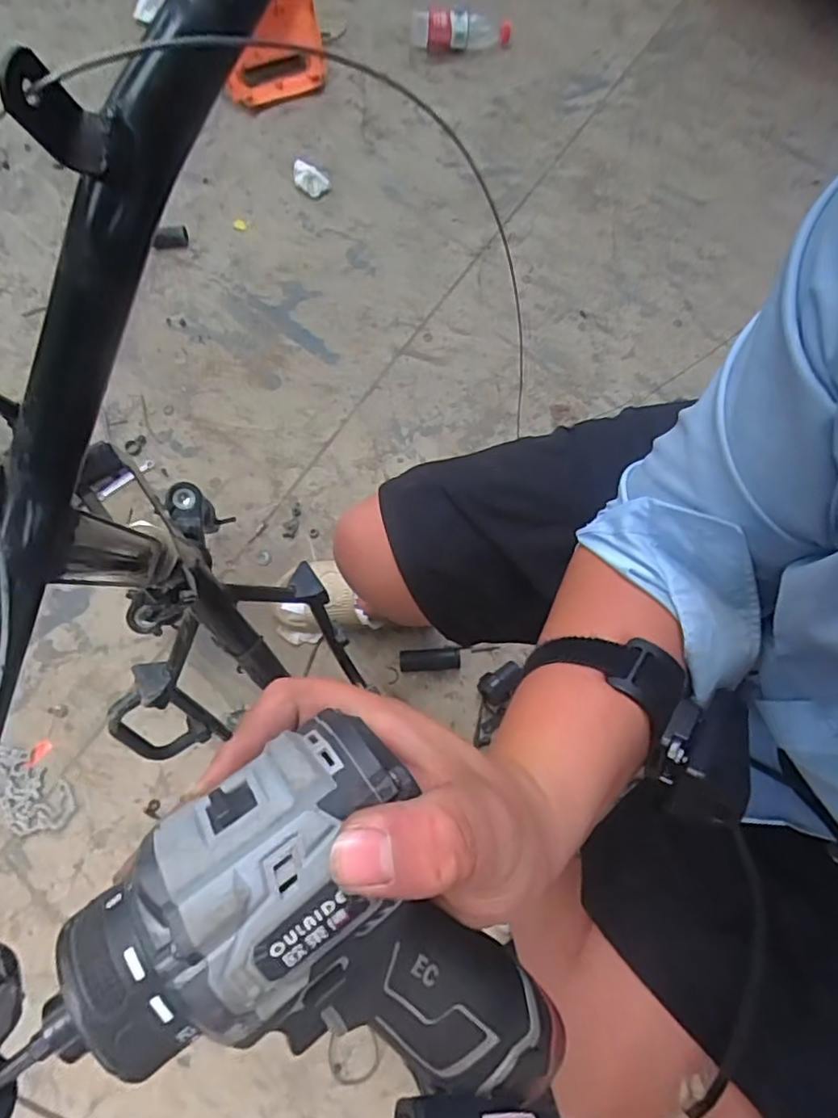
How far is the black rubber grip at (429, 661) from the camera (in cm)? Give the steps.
Edges: (399, 662), (460, 658)
True size ≈ 10.0 cm
Size in the image = sqrt((460 - 399)^2 + (662 - 658)^2) = 61 px
Focal length ≈ 600 px
Distance from the camera = focal length * true size / size in the image = 600 * 10.0 / 61 = 98.4 cm
